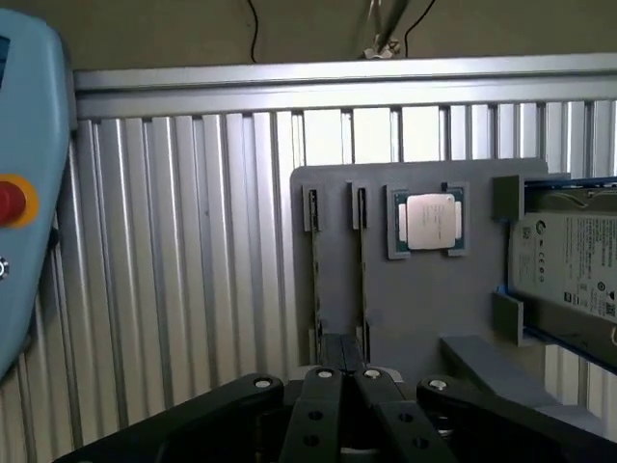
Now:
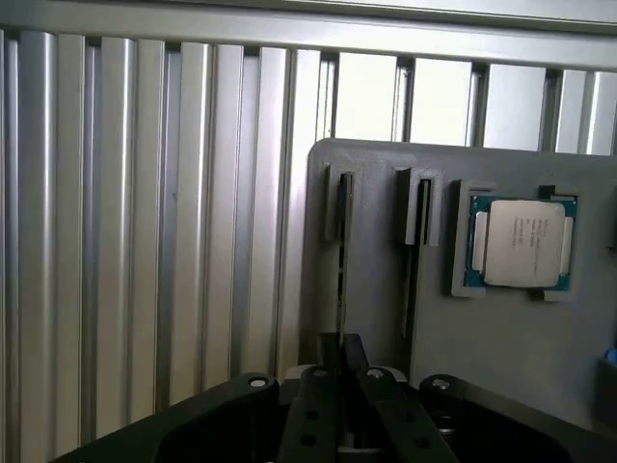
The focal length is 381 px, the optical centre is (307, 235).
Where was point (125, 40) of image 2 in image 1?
[167, 118]
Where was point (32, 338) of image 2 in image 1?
[125, 313]
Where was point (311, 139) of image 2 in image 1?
[291, 168]
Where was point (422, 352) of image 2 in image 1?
[376, 297]
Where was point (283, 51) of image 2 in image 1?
[268, 114]
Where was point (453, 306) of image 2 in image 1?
[392, 265]
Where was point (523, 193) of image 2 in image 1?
[427, 189]
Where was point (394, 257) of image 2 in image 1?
[351, 238]
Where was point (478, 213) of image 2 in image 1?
[400, 205]
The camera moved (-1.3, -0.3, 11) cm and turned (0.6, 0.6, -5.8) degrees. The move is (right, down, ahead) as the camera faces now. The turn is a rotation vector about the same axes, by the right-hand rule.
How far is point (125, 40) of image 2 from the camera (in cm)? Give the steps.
In image 1: (167, 118)
Lens distortion: small
With the camera's turn undone = (167, 118) rotated by (-0.6, -0.6, 5.8) degrees = (175, 108)
Disparity in y = 108 - 40 = 68 px
Pixels from centre = 108 - 235 = -127 px
Depth = (focal length × move down - pixels from centre × move ahead) / disparity = (381 × (-0.3) - (-127) × 11) / 68 = (-114.3 - (-1397)) / 68 = 1282.7 / 68 = 18.9 cm
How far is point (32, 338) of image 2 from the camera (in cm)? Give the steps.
In image 1: (125, 313)
Lens distortion: small
With the camera's turn undone = (125, 313) rotated by (-0.6, -0.6, 5.8) degrees = (112, 298)
Disparity in x = 112 - 32 = 80 px
Pixels from centre = 112 - 307 = -195 px
Depth = (focal length × move right - pixels from centre × move ahead) / disparity = (381 × (-1.3) - (-195) × 11) / 80 = (-495.3 - (-2145)) / 80 = 1649.7 / 80 = 20.6 cm
